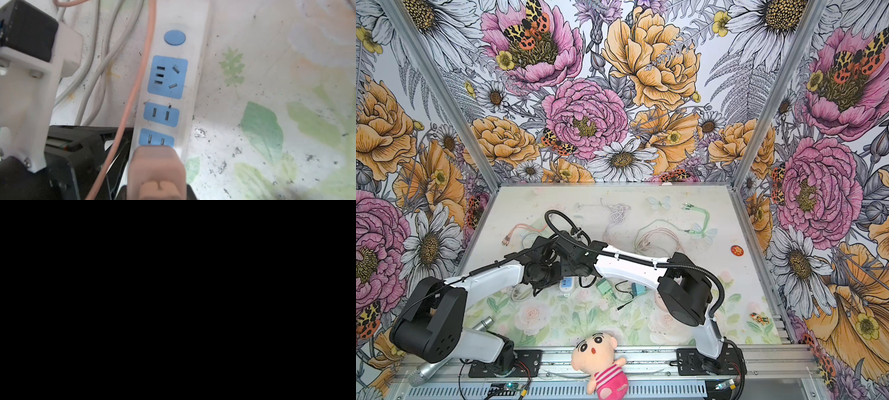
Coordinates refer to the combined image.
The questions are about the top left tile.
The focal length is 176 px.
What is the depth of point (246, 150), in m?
0.165
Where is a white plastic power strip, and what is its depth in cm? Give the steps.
Location: (171, 80)
Endpoints: (145, 74), (198, 84)
Span in the image = √((198 - 145)² + (84 - 74)²) = 54 px
Real span ≈ 5.0 cm
Depth = focal length · real span / span in the image = 176 · 5.0 / 54 = 16.3 cm
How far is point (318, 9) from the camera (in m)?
0.149
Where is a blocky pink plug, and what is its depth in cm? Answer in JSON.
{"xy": [156, 166], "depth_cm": 7.5}
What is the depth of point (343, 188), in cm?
14.2
